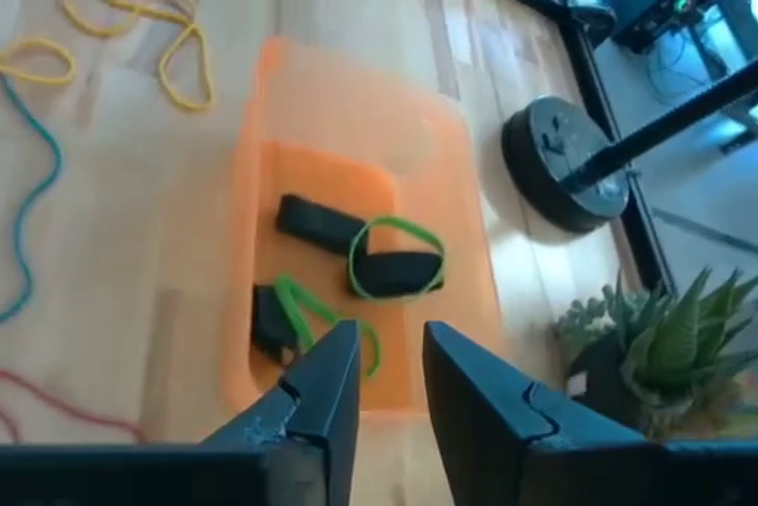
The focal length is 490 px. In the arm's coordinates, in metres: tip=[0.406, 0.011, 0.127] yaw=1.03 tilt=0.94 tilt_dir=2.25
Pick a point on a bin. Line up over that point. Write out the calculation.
Bin: pixel (330, 163)
Going straight down, the gripper lands at: (249, 437)
Error right in the image ≈ 0.033 m
Error up in the image ≈ 0.170 m
Image right, in the arm's axes = (cos(yaw), sin(yaw)) = (cos(1.03), sin(1.03)) = (0.515, 0.857)
Image up, in the arm's axes = (-sin(yaw), cos(yaw)) = (-0.857, 0.515)
Move = error right · image right + error up · image up = 0.033 · (0.515, 0.857) + 0.170 · (-0.857, 0.515) = (-0.129, 0.116) m
New position = tip + move = (0.406, 0.011) + (-0.129, 0.116) = (0.277, 0.127) m
Length of the move = √((-0.129)² + 0.116²) = 0.173 m
Lined up before the move (within 0.02 m)? 0.173 ≥ 0.02, so no
